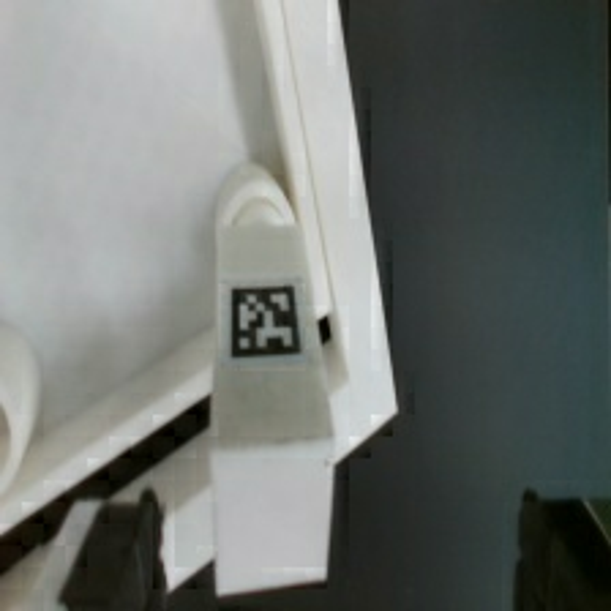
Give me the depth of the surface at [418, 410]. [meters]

0.248 m or so.

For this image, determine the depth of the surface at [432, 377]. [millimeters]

About 246 mm.

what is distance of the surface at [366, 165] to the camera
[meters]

0.213 m from the camera.

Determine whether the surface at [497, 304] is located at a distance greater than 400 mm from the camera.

nope

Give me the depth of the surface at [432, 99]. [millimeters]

I'd say 216 mm.

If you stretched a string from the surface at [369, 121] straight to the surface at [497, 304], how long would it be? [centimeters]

Estimated: 10.1 cm.

